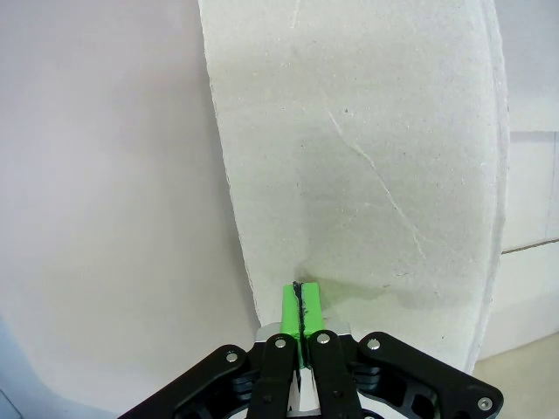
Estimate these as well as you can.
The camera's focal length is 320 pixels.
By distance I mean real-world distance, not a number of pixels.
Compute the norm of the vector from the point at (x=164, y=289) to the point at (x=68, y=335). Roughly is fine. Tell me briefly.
Approximately 16 cm.
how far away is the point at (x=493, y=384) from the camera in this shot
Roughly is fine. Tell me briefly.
About 21 cm from the camera.
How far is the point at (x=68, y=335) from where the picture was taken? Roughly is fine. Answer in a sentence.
The camera is 27 cm from the point at (x=68, y=335).
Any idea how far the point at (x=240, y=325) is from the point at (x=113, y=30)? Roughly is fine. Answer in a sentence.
I get 24 cm.
